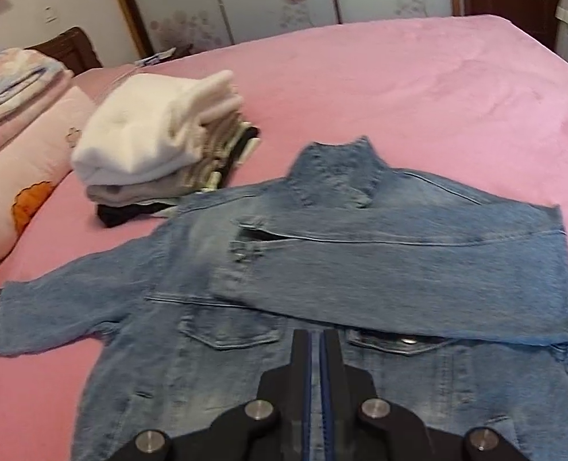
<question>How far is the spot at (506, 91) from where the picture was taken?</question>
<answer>Looks like 24.3 inches.</answer>
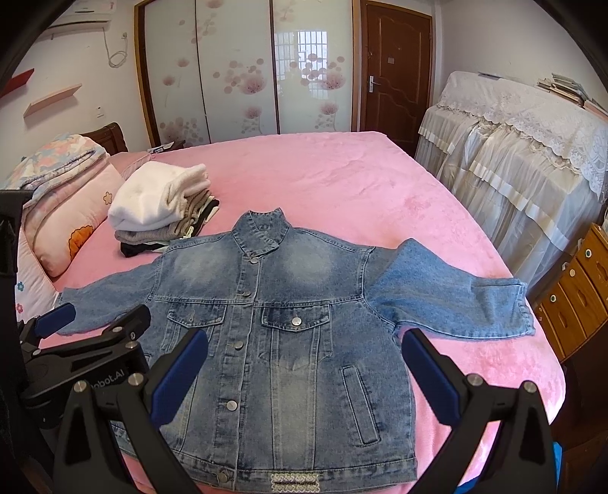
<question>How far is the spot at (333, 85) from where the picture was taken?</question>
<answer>Looks like 64.3 inches.</answer>
